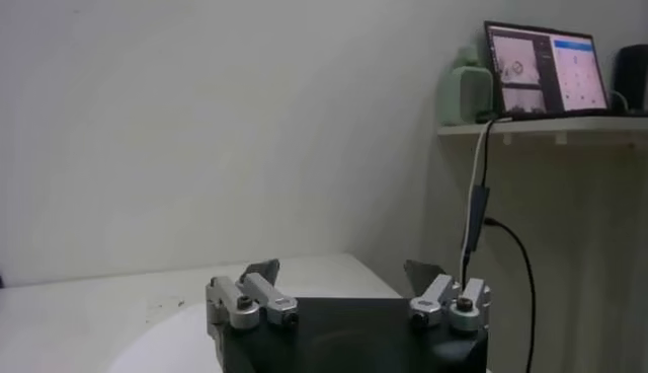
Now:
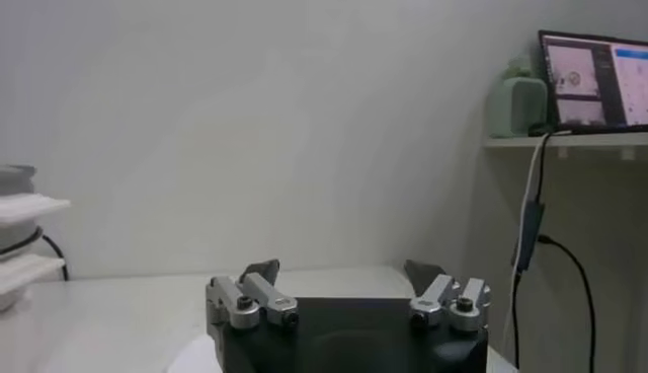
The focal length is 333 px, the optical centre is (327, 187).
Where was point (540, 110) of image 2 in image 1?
[486, 99]
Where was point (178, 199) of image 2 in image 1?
[125, 195]
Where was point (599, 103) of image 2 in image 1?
[540, 92]
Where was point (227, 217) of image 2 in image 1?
[179, 212]
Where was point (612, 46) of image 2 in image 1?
[551, 37]
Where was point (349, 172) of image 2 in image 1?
[305, 163]
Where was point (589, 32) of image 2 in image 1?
[531, 24]
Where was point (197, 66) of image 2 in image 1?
[140, 55]
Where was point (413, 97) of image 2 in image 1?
[366, 87]
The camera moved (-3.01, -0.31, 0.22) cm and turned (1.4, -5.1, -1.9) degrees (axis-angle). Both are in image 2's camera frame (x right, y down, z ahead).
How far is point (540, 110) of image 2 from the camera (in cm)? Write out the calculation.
Match in image 1: (486, 99)
Lens distortion: small
With the camera's turn undone = (486, 99) rotated by (-1.4, 5.1, 1.9) degrees = (526, 110)
Shift in x = 526 - 540 = -14 px
Pixels from centre = 526 - 327 = 199 px
Depth = (focal length * move right - pixels from centre * move ahead) / shift = (333 * (-3.01) - 199 * 0.22) / (-14) = (-1002.33 - 43.78) / (-14) = -1046.11 / (-14) = 74.7 cm
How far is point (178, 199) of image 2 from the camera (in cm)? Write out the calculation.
Match in image 1: (125, 195)
Lens distortion: small
With the camera's turn undone = (125, 195) rotated by (-1.4, 5.1, 1.9) degrees = (163, 197)
Shift in x = 163 - 178 = -15 px
Pixels from centre = 163 - 327 = -164 px
Depth = (focal length * move right - pixels from centre * move ahead) / shift = (333 * (-3.01) - (-164) * 0.22) / (-15) = (-1002.33 - (-36.08)) / (-15) = -966.25 / (-15) = 64.4 cm
